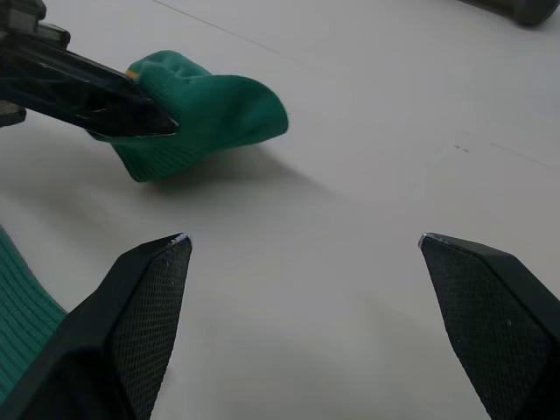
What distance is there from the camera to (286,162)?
9.58 inches

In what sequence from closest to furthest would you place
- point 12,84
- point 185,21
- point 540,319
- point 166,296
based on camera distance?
point 540,319 → point 166,296 → point 12,84 → point 185,21

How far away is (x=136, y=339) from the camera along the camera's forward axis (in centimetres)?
6.5

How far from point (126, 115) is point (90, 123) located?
18mm

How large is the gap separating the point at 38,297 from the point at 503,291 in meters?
0.189

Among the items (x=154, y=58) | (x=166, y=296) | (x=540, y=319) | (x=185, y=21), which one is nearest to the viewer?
(x=540, y=319)

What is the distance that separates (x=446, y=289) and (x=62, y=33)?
22.2cm

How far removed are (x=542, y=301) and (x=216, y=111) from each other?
17.1cm

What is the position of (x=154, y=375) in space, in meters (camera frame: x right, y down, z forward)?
(-0.027, 0.036, 0.072)

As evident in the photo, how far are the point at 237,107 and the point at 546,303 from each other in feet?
0.558

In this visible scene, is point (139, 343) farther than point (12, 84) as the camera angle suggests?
No

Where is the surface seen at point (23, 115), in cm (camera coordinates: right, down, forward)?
(-15.2, -5.5, 20.0)

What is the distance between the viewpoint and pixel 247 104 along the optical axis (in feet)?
0.645

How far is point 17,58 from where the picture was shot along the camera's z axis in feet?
0.496

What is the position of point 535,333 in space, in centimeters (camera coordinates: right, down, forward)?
(4.4, 2.2, 5.9)

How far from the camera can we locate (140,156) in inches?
7.81

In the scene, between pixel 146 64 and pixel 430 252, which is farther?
pixel 146 64

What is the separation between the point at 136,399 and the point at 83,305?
0.020 metres

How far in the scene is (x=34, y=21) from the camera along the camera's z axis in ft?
0.535

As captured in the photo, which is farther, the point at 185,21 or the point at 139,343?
the point at 185,21

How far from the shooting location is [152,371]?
7.2cm

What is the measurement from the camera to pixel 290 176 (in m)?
0.235

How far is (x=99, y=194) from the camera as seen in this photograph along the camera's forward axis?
0.212m
